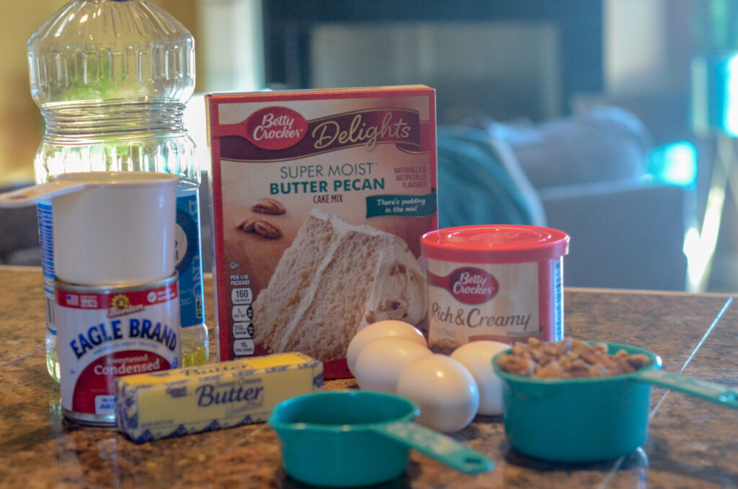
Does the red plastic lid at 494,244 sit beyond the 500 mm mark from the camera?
yes
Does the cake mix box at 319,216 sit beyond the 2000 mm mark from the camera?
no
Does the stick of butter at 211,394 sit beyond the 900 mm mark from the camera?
no
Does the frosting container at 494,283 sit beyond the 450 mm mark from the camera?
yes
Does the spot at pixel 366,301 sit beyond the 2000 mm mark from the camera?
no
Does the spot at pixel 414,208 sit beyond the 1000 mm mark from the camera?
no
